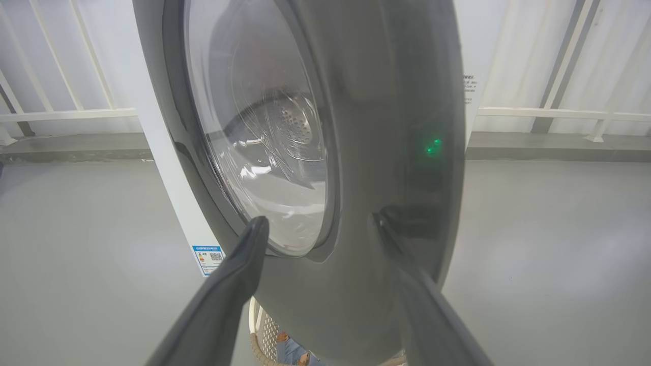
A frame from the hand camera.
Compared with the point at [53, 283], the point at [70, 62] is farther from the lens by 0.41 metres.
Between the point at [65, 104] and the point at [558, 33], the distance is 2.29 metres.
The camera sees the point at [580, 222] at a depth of 0.82 metres.
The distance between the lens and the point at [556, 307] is 0.57 metres.
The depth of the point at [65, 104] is 1.13 metres.
